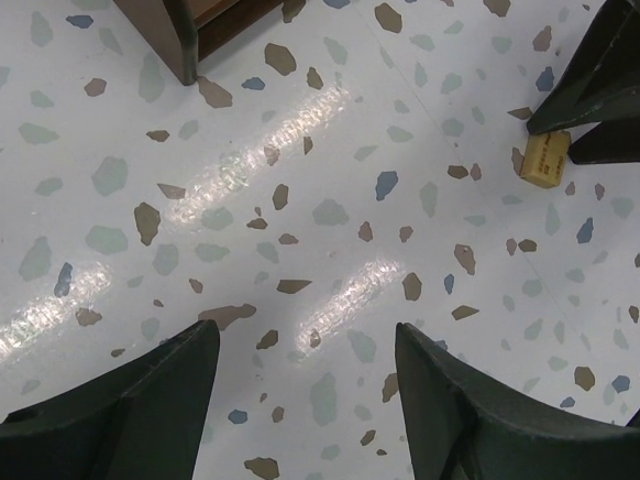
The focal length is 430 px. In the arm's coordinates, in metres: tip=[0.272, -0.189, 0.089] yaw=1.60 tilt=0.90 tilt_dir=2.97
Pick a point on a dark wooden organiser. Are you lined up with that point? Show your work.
Dark wooden organiser: pixel (184, 25)
Going straight down, the gripper lands at: (274, 311)
Gap right in the picture ≈ -0.043 m
Gap up in the picture ≈ 0.116 m
Picture right, in the arm's axes = (cos(yaw), sin(yaw)) = (cos(1.60), sin(1.60)) = (-0.029, 1.000)
Picture up, in the arm's axes = (-sin(yaw), cos(yaw)) = (-1.000, -0.029)
Move = gap right × picture right + gap up × picture up = -0.043 × (-0.029, 1.000) + 0.116 × (-1.000, -0.029) = (-0.115, -0.046) m
Target = tip + move = (0.272, -0.189) + (-0.115, -0.046) = (0.157, -0.235) m
Distance to move = √((-0.115)² + (-0.046)²) = 0.124 m
Lined up (within 0.02 m)? 0.124 ≥ 0.02, so no
